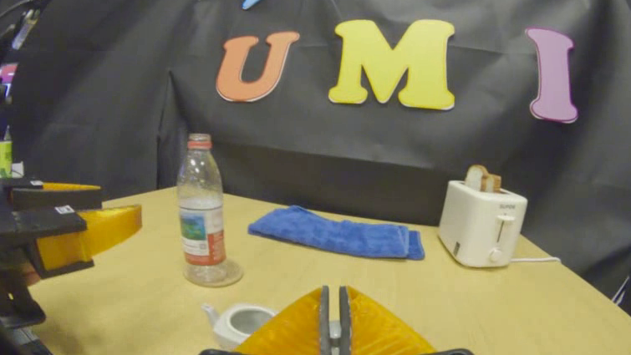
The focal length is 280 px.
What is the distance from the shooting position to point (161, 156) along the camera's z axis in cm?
94.6

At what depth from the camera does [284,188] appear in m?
0.879

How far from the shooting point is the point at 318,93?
811 millimetres

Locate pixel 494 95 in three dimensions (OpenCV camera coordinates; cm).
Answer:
(45.9, -25.0, 58.0)

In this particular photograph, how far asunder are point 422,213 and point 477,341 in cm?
52.6

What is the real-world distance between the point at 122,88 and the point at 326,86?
0.832 meters

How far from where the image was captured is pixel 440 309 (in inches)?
12.45

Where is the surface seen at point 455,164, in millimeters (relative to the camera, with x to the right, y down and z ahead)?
(368, -44, 659)

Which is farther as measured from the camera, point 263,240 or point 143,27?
point 143,27

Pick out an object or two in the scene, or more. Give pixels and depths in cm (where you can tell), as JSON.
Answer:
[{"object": "white teapot", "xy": [240, 322]}, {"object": "bottle", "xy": [201, 211], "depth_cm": 33.4}]

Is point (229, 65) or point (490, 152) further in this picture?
point (229, 65)

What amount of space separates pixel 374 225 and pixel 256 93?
23.59 inches

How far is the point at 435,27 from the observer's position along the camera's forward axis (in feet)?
2.057

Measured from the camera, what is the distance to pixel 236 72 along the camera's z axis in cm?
87.0

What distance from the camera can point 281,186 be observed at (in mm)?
881

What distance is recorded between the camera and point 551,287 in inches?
12.58

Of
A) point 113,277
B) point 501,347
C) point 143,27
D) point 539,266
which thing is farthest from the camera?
point 143,27

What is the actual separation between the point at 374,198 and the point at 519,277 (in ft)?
1.548
